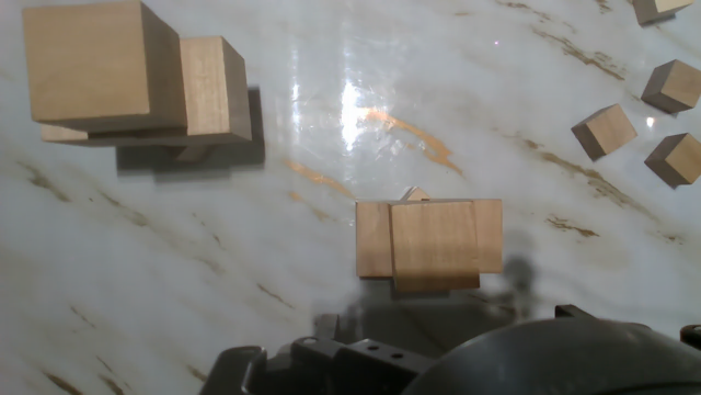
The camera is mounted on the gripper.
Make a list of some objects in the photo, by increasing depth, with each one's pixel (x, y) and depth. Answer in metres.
1. wooden block: [110, 66]; 0.253 m
2. wooden block: [435, 245]; 0.285 m
3. wooden block: [216, 88]; 0.312 m
4. wooden block: [374, 247]; 0.327 m
5. wooden block: [489, 213]; 0.329 m
6. wooden block: [183, 154]; 0.377 m
7. wooden block: [415, 193]; 0.379 m
8. wooden block: [675, 86]; 0.395 m
9. wooden block: [608, 128]; 0.395 m
10. wooden block: [676, 159]; 0.396 m

